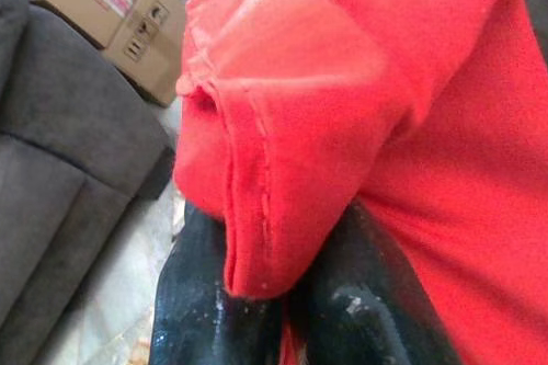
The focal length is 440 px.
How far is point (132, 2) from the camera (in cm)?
106.2
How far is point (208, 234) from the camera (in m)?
0.062
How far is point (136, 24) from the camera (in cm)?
108.7
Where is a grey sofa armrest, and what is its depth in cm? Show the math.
Location: (68, 103)
Endpoints: (61, 157), (108, 63)
Size in pixels = sqrt((108 - 61)^2 + (157 - 63)^2) = 105 px
Actual size: about 21.1 cm
Depth = focal length * actual size / size in pixels = 440 * 21.1 / 105 = 88.4 cm
